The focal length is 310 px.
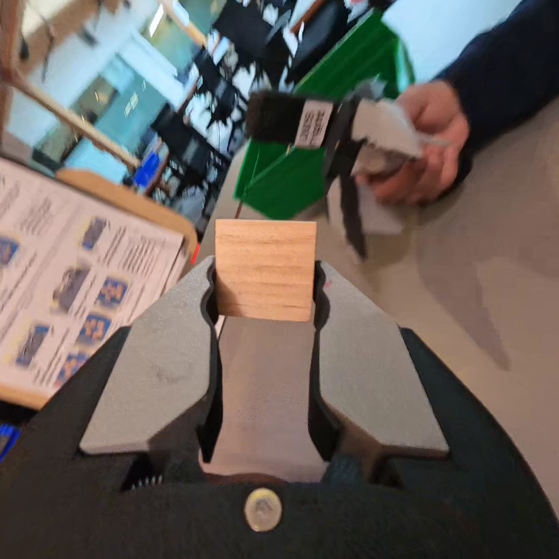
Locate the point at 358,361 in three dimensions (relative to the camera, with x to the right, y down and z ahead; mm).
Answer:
(20, 22, 82)

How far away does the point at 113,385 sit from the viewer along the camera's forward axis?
7.2 centimetres

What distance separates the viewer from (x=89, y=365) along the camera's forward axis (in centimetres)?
7.7

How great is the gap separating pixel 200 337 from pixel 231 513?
47 mm

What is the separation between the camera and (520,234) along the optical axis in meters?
0.274

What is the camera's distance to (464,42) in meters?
0.465

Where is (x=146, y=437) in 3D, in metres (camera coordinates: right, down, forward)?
(-0.027, 0.032, 0.061)

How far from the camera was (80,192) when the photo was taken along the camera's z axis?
18.94 inches

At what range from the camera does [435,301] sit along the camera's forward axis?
0.974ft

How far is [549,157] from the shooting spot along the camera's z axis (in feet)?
0.952

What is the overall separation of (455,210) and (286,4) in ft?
8.750

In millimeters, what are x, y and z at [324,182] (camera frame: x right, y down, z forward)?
(43, -93, 314)

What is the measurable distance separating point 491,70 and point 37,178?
1.894 feet

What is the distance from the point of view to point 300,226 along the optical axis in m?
0.118

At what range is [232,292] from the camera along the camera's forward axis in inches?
4.84

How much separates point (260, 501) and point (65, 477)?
3.6 centimetres
